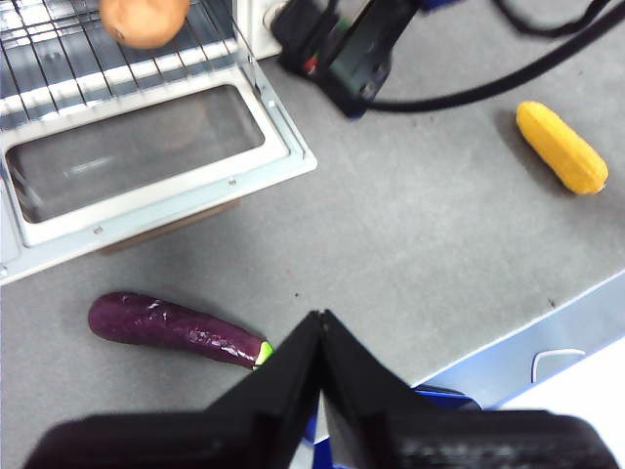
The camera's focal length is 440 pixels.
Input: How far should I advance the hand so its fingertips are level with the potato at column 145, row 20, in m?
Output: 0.325 m
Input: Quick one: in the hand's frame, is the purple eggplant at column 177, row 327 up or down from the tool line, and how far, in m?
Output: down by 0.133 m
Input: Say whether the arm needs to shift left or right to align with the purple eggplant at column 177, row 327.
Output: left
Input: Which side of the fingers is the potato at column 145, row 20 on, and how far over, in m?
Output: left by 0.154 m
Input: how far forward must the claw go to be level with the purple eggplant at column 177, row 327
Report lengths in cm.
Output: 21.7 cm
